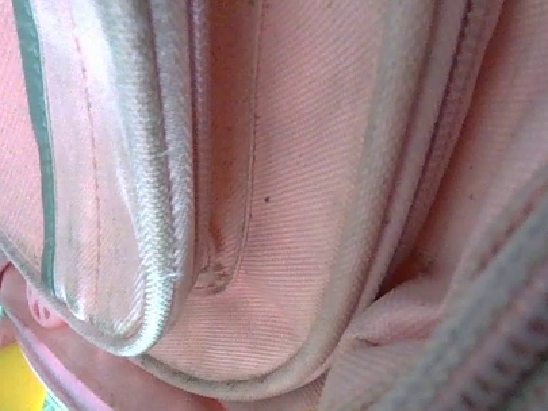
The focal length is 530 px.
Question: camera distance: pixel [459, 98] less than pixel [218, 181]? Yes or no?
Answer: yes

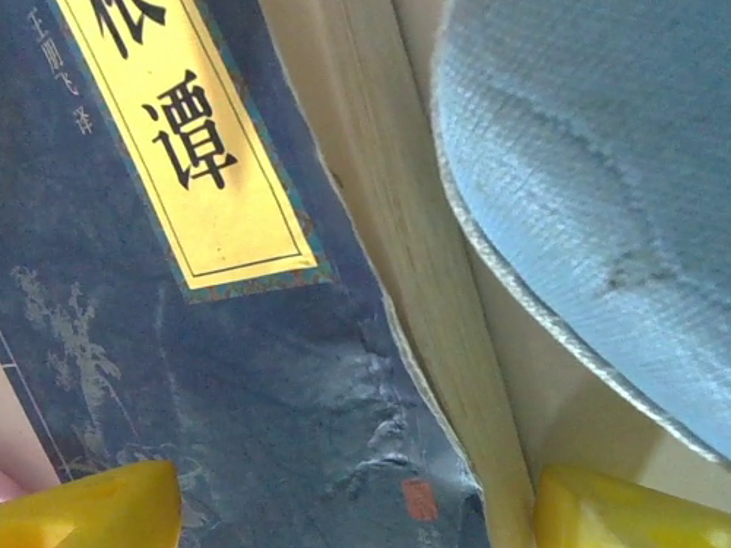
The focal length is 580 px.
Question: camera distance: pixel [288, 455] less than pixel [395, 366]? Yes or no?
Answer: no

